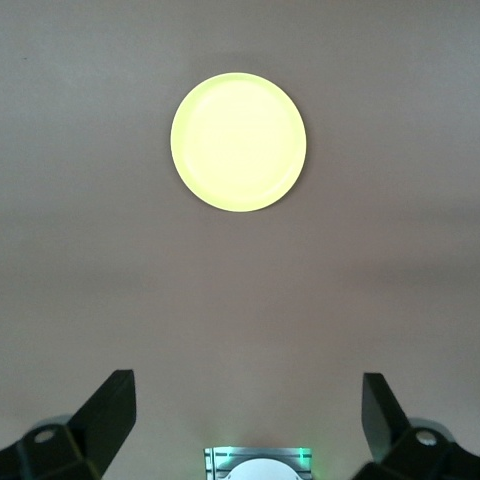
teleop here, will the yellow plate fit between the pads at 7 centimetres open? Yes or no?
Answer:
no
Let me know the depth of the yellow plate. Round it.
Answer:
Somewhere near 54 centimetres.
